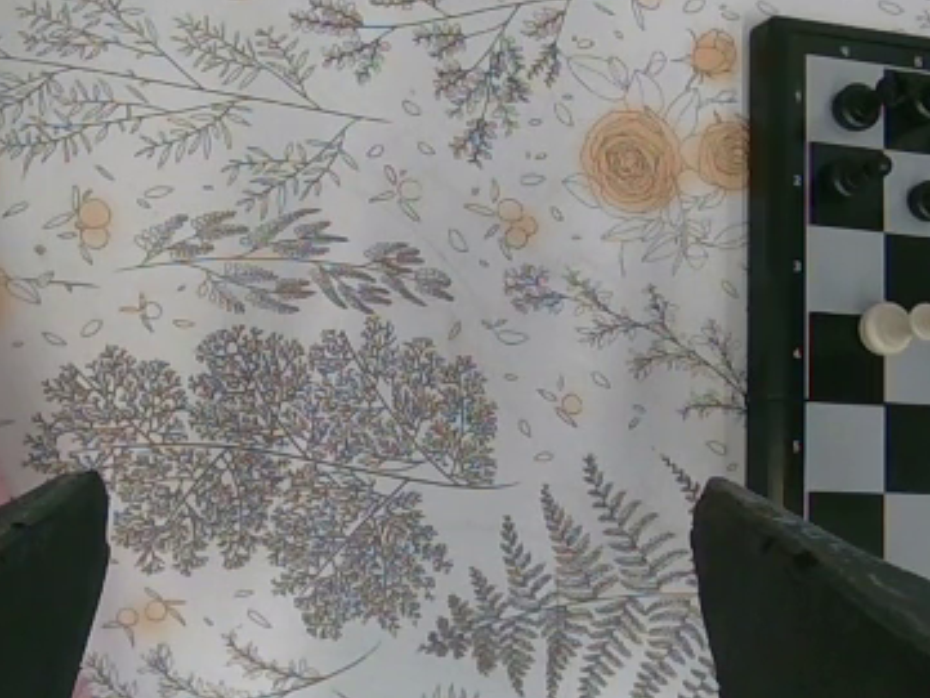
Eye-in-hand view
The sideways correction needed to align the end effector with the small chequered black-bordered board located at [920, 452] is 7.5 in right.
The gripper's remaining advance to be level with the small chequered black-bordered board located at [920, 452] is 5.3 in.
